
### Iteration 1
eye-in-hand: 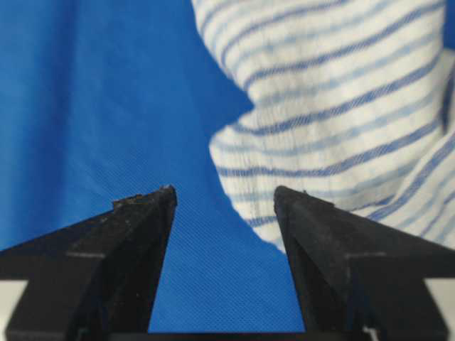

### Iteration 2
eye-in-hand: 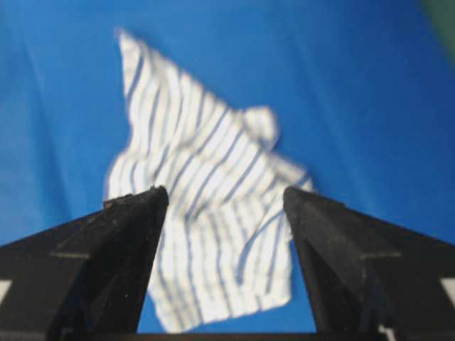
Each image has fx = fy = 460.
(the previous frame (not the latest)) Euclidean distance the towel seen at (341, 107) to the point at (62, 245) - 18.8 cm
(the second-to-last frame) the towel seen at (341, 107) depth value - 24.4 cm
